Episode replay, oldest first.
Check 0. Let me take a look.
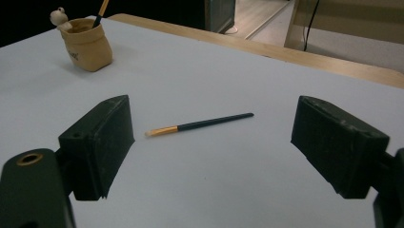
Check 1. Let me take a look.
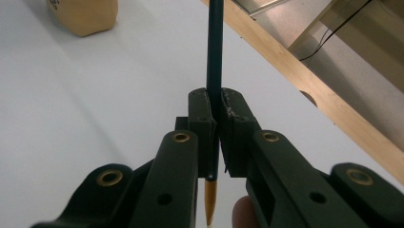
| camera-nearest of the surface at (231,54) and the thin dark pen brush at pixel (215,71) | The thin dark pen brush at pixel (215,71). |
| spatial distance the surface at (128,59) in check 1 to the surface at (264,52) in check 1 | 0.246 m. |
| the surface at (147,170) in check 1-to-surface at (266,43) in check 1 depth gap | 0.325 m. |
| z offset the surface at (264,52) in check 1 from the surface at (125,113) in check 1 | 0.162 m. |
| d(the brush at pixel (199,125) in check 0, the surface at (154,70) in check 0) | 0.172 m. |
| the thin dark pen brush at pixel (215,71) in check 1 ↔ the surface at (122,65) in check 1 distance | 0.187 m. |
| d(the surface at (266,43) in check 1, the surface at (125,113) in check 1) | 0.302 m. |
